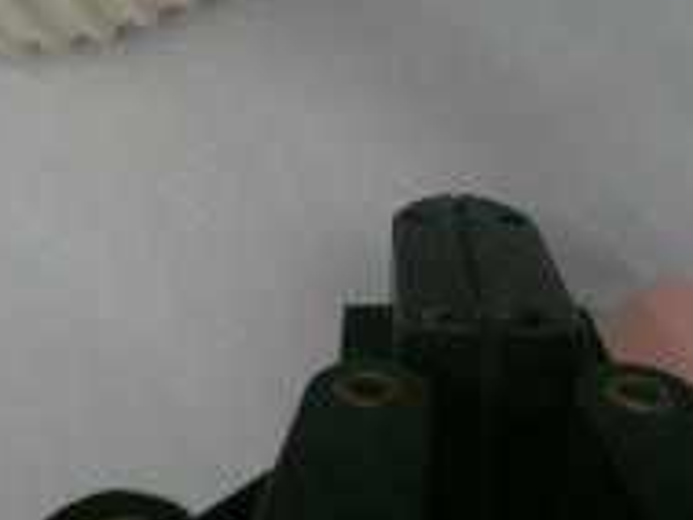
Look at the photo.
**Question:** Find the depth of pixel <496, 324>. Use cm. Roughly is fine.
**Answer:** 8 centimeters.

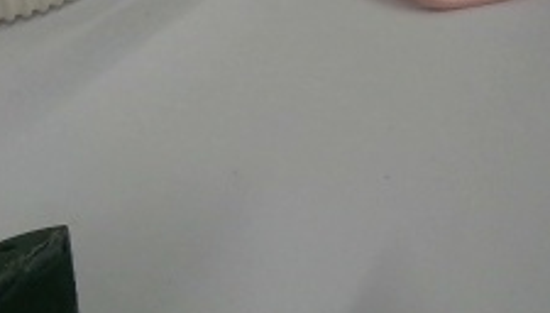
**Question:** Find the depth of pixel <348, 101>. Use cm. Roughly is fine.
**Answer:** 24 centimeters.

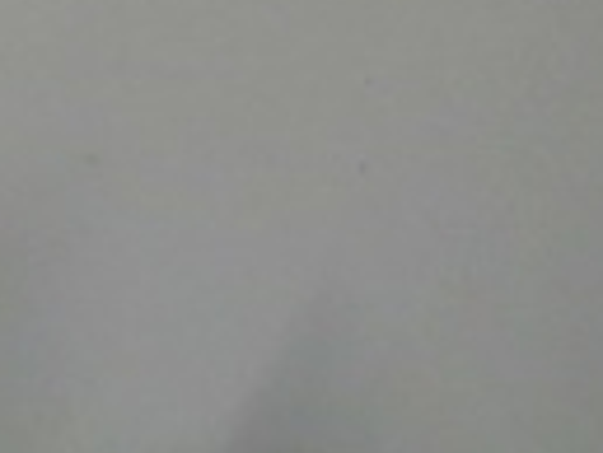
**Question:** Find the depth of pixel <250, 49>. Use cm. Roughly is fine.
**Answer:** 24 centimeters.

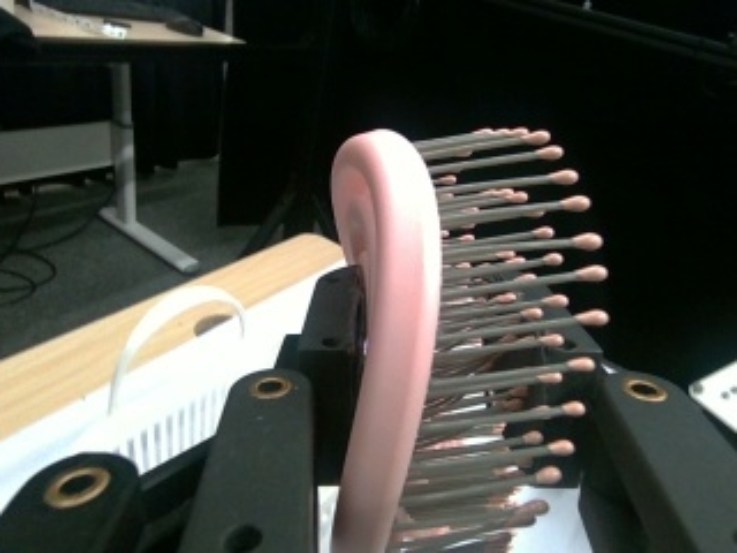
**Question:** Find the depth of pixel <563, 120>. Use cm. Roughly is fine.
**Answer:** 122 centimeters.

